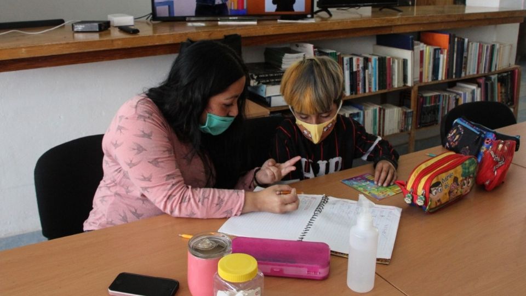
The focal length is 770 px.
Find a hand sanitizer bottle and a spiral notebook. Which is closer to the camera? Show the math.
Hand sanitizer bottle: at (362, 249), depth ≈ 142.3 cm
Spiral notebook: at (318, 224), depth ≈ 167.6 cm
Comparison: 142.3 < 167.6
Closer: hand sanitizer bottle
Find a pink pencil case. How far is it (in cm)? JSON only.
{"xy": [286, 256], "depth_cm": 150.8}
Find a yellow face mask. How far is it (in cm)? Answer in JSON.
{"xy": [316, 129], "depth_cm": 204.7}
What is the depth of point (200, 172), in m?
1.901
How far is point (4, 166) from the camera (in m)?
2.728
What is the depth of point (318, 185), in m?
1.915
